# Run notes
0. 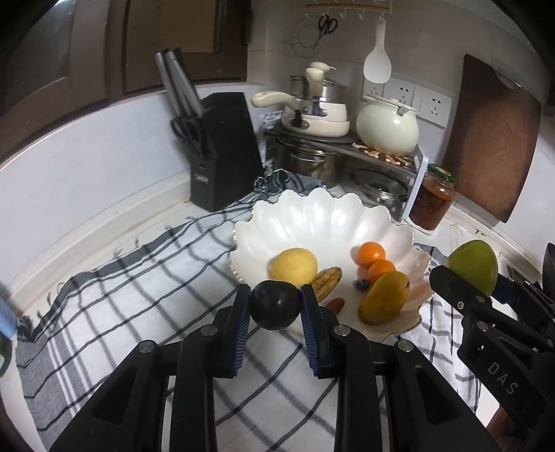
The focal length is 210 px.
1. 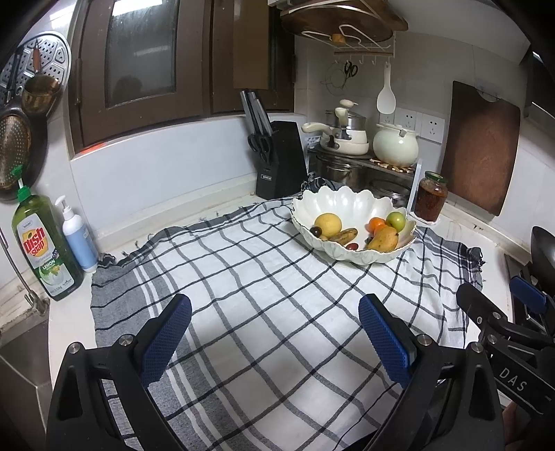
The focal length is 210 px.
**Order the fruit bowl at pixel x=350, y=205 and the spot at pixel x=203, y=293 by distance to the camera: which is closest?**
The spot at pixel x=203, y=293

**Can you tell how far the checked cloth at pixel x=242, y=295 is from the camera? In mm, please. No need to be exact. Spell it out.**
Three hundred thirty-eight millimetres

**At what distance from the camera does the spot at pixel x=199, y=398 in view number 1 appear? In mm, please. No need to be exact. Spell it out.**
One hundred ninety-one millimetres

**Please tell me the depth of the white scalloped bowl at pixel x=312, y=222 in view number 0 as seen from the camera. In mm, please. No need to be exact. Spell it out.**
Three hundred seventy-two millimetres

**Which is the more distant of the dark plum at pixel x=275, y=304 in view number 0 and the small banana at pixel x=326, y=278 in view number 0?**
The small banana

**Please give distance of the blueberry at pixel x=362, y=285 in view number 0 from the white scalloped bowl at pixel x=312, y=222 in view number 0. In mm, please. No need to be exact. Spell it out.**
One hundred forty-three millimetres

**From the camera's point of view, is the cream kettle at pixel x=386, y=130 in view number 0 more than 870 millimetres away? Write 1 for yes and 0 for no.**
0

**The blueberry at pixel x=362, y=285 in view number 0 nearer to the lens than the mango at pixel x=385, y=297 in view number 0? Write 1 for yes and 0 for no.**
0

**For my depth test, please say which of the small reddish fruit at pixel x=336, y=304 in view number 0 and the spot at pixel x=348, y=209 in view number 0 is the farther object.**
The spot at pixel x=348, y=209 in view number 0

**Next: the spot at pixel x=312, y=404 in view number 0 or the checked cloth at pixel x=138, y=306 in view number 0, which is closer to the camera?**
The spot at pixel x=312, y=404 in view number 0

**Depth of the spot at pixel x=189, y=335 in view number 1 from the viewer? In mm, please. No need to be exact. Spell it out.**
Two hundred sixty-eight millimetres

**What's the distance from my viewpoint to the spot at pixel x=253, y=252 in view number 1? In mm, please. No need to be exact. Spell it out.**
Four hundred thirty-three millimetres

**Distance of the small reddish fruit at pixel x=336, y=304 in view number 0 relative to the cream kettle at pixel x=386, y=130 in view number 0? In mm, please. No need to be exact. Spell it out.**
Three hundred seventy-four millimetres

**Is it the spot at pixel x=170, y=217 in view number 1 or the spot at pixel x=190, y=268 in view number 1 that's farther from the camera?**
The spot at pixel x=170, y=217 in view number 1

